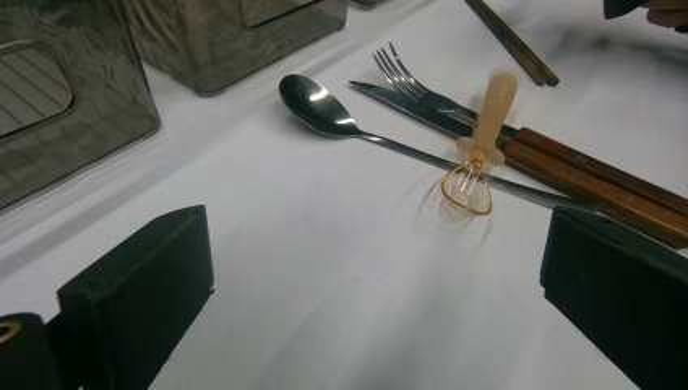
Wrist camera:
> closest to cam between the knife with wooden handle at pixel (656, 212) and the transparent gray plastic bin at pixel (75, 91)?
The transparent gray plastic bin, it seems.
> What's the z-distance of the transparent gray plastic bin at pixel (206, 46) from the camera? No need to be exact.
I'd say 197 millimetres.
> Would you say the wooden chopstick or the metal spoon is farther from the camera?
The wooden chopstick is deeper.
